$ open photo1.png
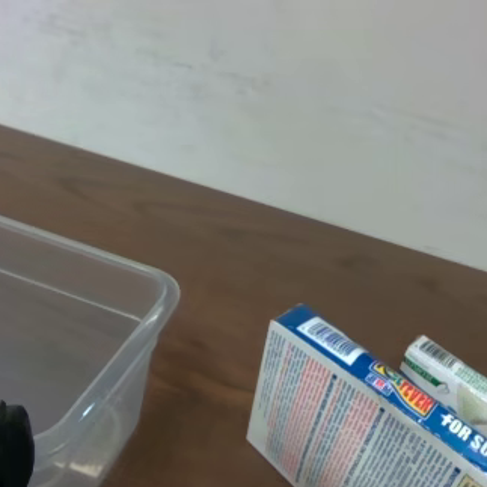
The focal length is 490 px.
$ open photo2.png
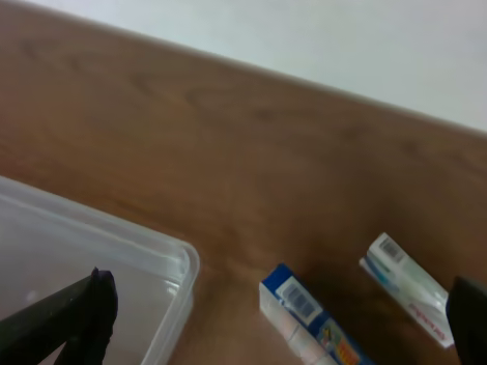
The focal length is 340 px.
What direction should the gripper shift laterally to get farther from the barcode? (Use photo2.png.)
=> left
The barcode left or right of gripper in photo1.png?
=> right
